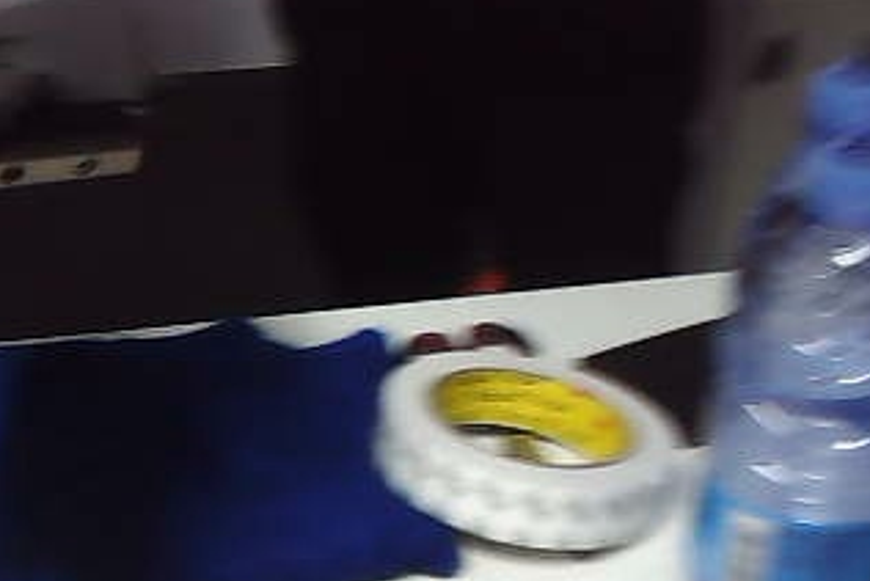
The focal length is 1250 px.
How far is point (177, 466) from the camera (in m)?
0.490
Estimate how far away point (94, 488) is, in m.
0.481
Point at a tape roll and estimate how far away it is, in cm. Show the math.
Location: (596, 441)
Edges: (380, 431), (675, 473)
Apparent size = √((675 − 380)² + (473 − 431)²) = 298 px
Actual size ≈ 11.2 cm
Depth = focal length × actual size ÷ apparent size = 1250 × 11.2 ÷ 298 = 47.0 cm
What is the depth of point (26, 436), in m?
0.510
